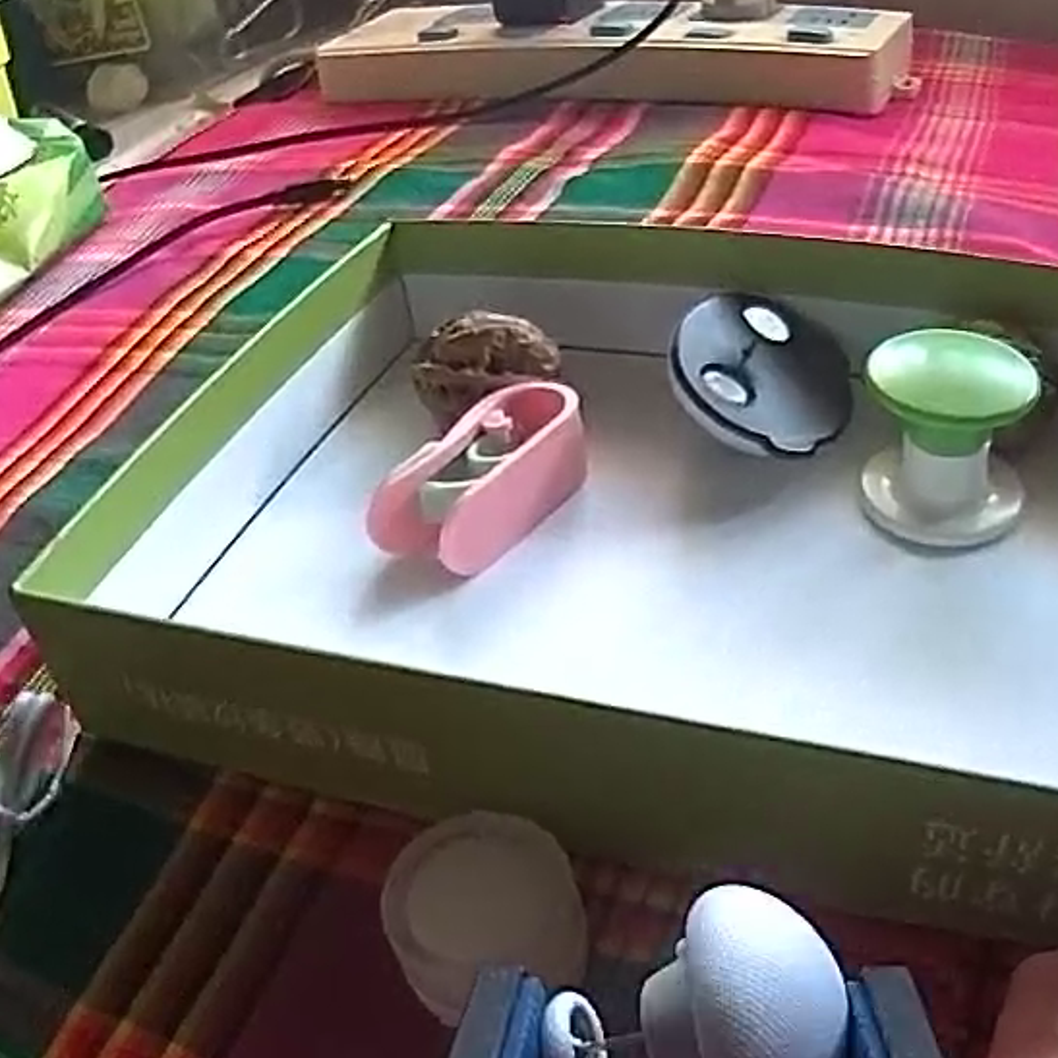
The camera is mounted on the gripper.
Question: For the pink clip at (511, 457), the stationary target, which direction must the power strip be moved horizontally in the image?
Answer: left

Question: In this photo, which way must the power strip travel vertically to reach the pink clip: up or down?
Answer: down

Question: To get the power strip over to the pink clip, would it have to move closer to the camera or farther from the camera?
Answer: closer

